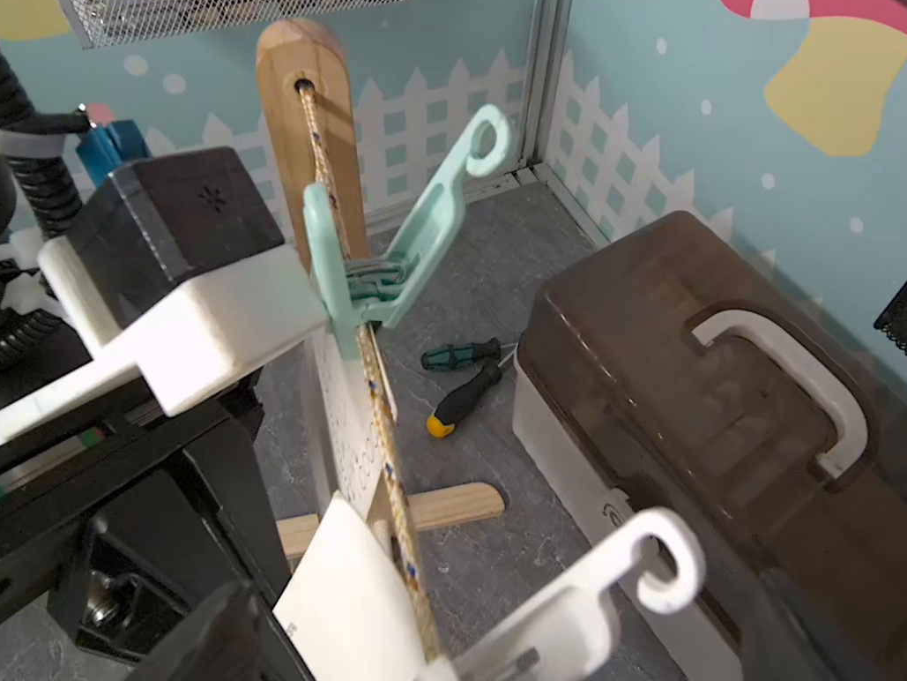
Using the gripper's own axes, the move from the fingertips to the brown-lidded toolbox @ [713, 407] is 14.6 centimetres to the right, 15.5 centimetres down and 26.1 centimetres forward.
